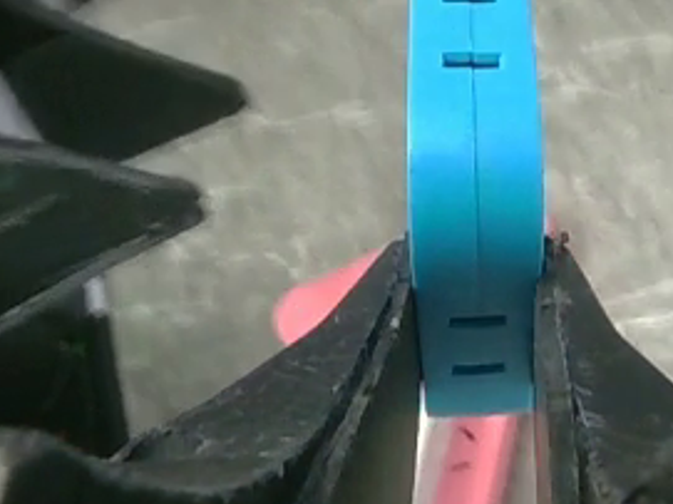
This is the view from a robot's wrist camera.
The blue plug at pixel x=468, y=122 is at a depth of 5 inches.
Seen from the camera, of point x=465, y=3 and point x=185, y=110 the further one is point x=185, y=110.
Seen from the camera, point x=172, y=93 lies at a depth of 14 inches.
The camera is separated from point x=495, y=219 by 5 inches.
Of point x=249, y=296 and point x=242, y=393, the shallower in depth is point x=242, y=393.
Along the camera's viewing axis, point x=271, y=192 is 22 inches out.
